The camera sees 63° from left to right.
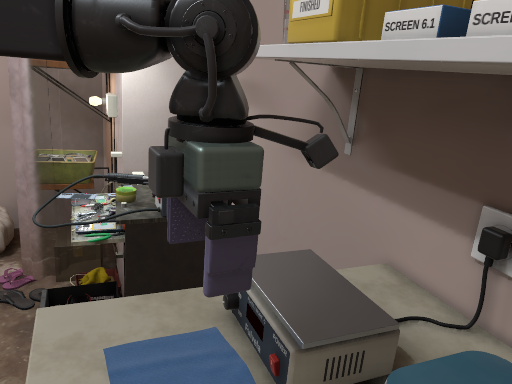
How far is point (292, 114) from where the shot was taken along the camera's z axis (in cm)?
116.7

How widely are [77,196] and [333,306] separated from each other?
163.3cm

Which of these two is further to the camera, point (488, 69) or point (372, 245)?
point (372, 245)

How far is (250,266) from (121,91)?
173.7cm

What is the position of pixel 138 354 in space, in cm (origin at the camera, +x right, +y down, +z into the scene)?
(-14.4, 19.9, 50.9)

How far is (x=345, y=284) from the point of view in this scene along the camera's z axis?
0.554 m

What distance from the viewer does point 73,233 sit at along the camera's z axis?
1.508 metres

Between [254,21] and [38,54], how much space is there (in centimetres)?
15.8

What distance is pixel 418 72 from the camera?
0.732m

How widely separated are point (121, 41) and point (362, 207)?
696 millimetres

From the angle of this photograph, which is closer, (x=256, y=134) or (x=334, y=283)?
(x=256, y=134)

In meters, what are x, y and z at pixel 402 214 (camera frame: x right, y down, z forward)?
(0.276, 0.042, 0.782)

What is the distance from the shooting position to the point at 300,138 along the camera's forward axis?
113.0 cm

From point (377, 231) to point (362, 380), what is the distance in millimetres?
409

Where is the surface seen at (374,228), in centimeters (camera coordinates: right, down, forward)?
(24.5, 7.5, 85.8)

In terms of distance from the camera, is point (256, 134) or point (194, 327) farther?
point (194, 327)

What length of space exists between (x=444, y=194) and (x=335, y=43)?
32.2cm

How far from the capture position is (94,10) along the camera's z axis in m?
0.285

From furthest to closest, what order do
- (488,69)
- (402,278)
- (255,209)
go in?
(402,278) > (488,69) > (255,209)

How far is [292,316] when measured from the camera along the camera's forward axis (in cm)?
47.2

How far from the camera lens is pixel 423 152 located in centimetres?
72.9

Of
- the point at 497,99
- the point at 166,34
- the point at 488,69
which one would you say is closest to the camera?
the point at 166,34

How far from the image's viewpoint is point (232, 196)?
12.33 inches
